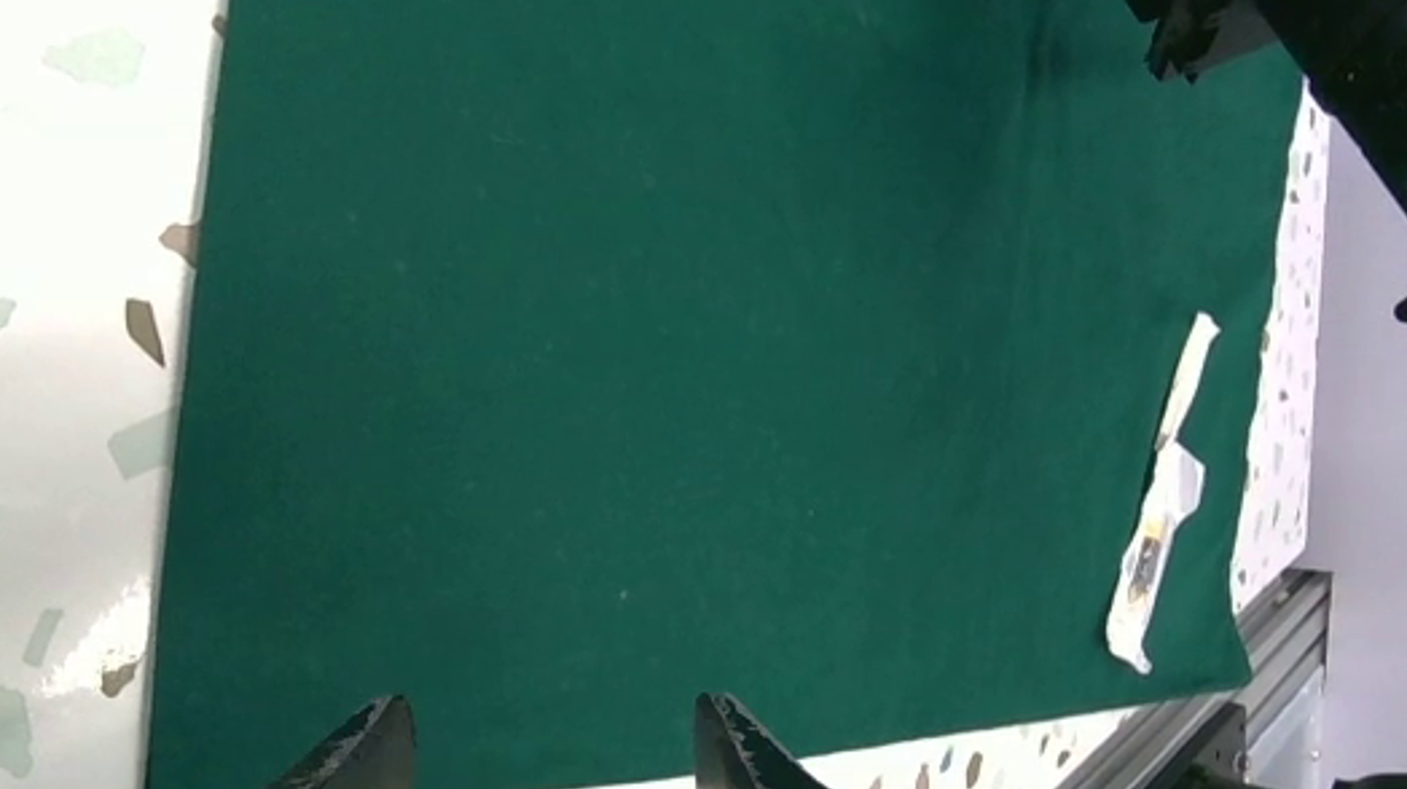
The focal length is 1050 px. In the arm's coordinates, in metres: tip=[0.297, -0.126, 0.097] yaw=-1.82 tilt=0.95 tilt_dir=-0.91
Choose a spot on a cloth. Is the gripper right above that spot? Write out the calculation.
Cloth: at (707, 277)
Where the gripper would land: (288, 608)
Offset right in the picture ≈ 0.123 m
Offset up in the picture ≈ 0.074 m
Picture right, in the arm's axes = (cos(yaw), sin(yaw)) = (cos(-1.82), sin(-1.82)) = (-0.247, -0.969)
Picture up, in the arm's axes = (-sin(yaw), cos(yaw)) = (0.969, -0.247)
Move = offset right × picture right + offset up × picture up = 0.123 × (-0.247, -0.969) + 0.074 × (0.969, -0.247) = (0.041, -0.137) m
Goal = tip + move = (0.297, -0.126) + (0.041, -0.137) = (0.338, -0.263) m
Length of the move = √(0.041² + (-0.137)²) = 0.143 m
Lined up (within 0.02 m)? 0.143 ≥ 0.02, so no
